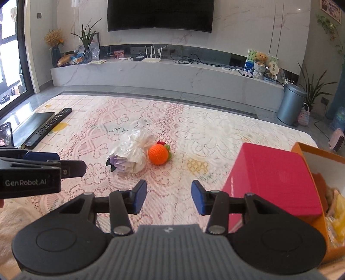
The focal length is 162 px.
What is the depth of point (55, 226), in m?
0.050
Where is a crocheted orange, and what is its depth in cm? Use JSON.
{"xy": [159, 154], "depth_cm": 31.7}
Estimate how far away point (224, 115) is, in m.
0.506
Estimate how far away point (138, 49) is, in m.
1.654
